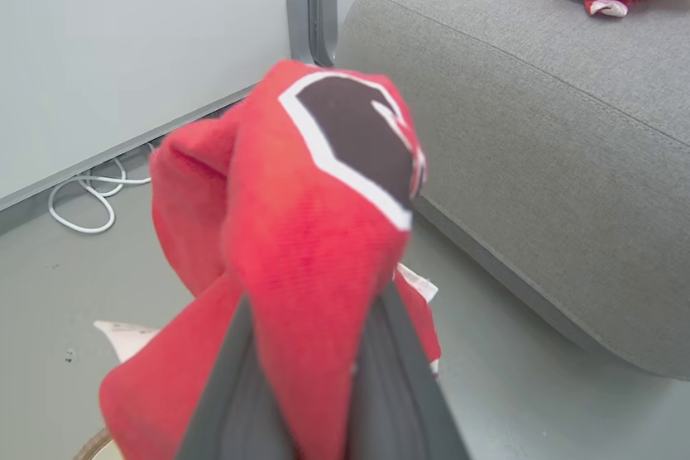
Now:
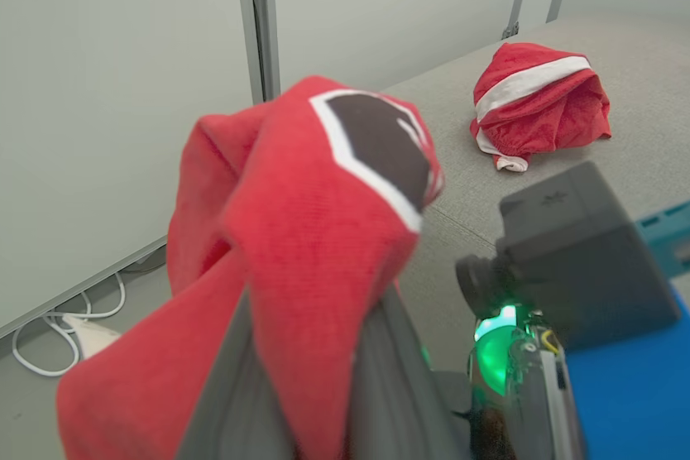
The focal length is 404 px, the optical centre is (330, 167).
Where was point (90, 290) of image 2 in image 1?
[123, 158]
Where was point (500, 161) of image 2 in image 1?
[595, 5]
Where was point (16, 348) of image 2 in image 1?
[52, 207]
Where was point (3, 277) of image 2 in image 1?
[36, 130]
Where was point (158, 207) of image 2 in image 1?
[192, 75]
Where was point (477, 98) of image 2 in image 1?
out of view
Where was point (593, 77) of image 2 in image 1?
out of view
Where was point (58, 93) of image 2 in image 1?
out of view
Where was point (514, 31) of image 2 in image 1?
out of view
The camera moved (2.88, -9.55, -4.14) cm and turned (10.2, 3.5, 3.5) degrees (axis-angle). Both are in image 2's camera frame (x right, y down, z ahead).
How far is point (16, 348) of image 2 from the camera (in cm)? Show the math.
Match in image 1: (52, 207)
Lens distortion: too large to triangulate
Estimated depth ~ 67.6 cm
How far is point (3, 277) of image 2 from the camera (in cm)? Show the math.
Match in image 1: (36, 130)
Lens distortion: too large to triangulate
Estimated depth ~ 60.2 cm
